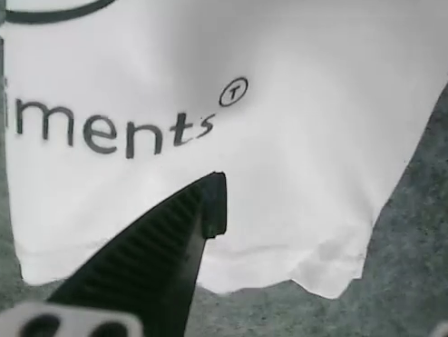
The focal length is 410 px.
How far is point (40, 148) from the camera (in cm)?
17.3
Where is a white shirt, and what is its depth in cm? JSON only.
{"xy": [228, 37], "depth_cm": 15.5}
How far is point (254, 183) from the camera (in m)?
0.182
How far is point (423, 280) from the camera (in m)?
0.209
